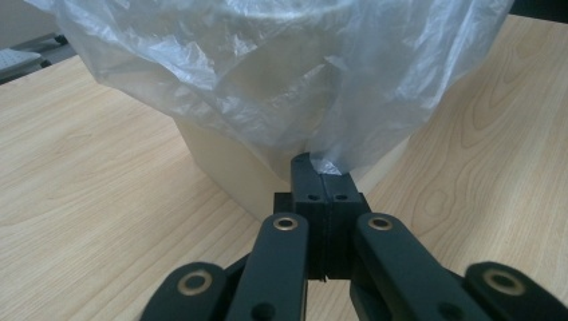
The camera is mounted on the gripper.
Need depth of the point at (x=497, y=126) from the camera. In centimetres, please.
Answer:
approximately 25.1 centimetres
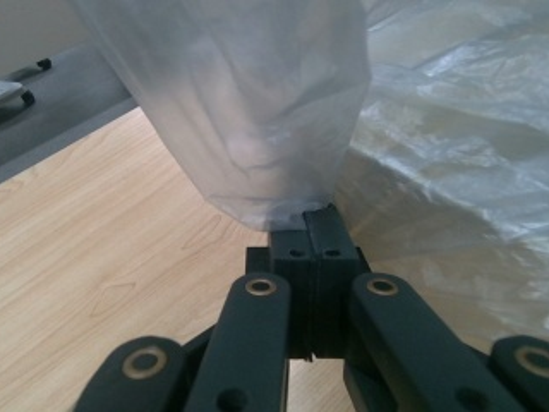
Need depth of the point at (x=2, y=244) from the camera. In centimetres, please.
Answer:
approximately 27.1 centimetres
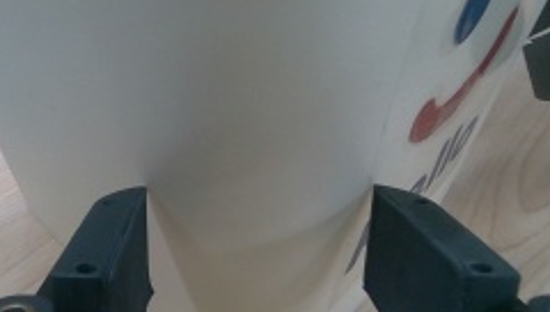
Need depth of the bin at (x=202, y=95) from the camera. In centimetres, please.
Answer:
approximately 7.1 centimetres
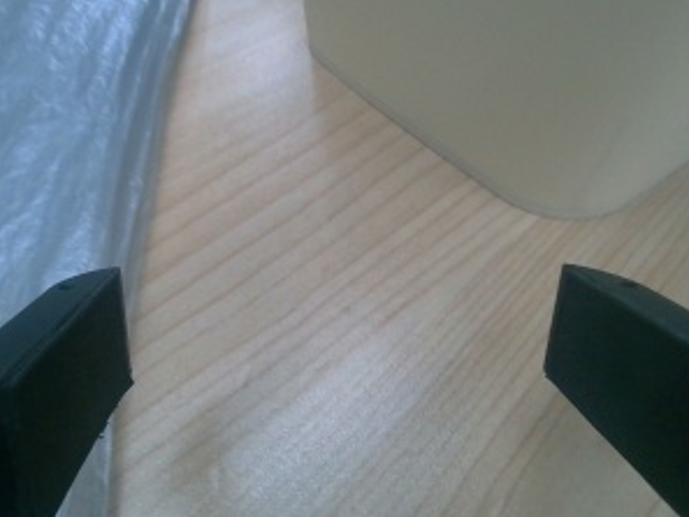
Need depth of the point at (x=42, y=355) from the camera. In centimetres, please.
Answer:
approximately 6.3 centimetres
